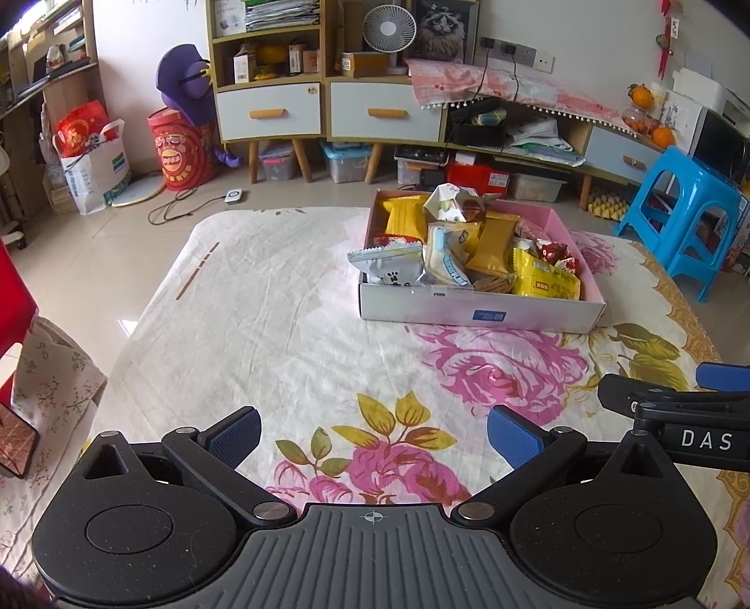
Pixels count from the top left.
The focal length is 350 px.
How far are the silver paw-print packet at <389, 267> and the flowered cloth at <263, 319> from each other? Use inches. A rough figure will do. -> About 6 in.
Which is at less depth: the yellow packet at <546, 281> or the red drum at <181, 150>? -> The yellow packet.
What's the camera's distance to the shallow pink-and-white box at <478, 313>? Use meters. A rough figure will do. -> About 0.33 m.
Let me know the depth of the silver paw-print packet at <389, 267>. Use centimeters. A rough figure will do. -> About 30 cm.
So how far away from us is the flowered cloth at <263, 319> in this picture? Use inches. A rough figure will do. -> About 14 in.
